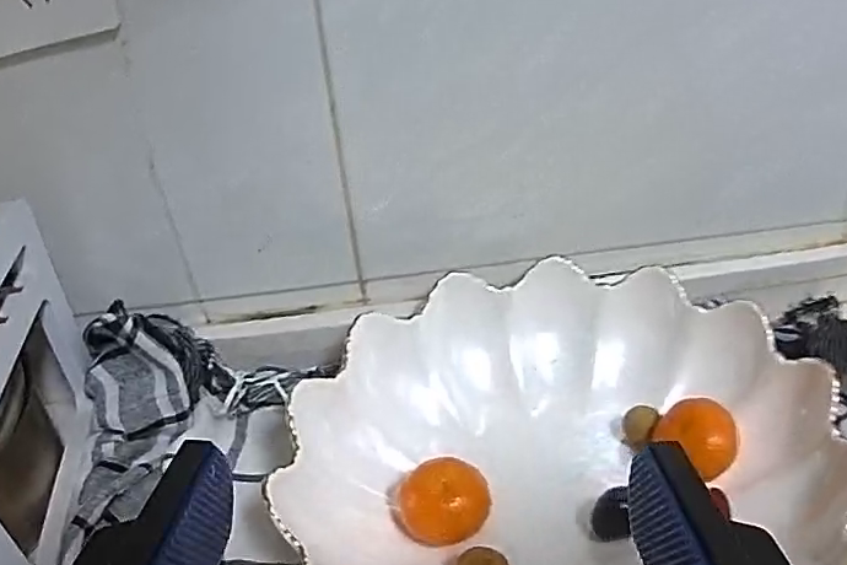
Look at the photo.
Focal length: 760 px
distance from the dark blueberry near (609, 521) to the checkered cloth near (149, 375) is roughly twenty-eight centimetres
